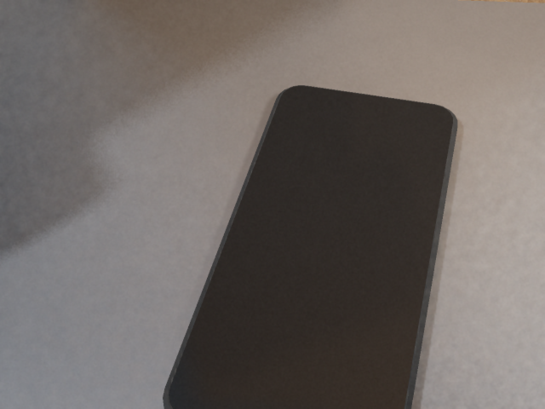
Say the depth of point (475, 243). [centimeters] 25.9
Next, the distance between point (161, 271) and point (490, 177). [centimeters] 12.3
Report the point-to-point distance between point (374, 252) and point (103, 9). [centimeters] 18.7
Give me the range from the camera to point (522, 403). [centimeters] 22.2
how far point (522, 403) from point (203, 357)
[centimeters] 9.5
Camera distance of point (490, 177)? [centimeters] 27.7
Need to know if point (161, 271) is further from the camera than point (103, 9). True or false? False
Depth reading at point (203, 357)? [centimeters] 22.7
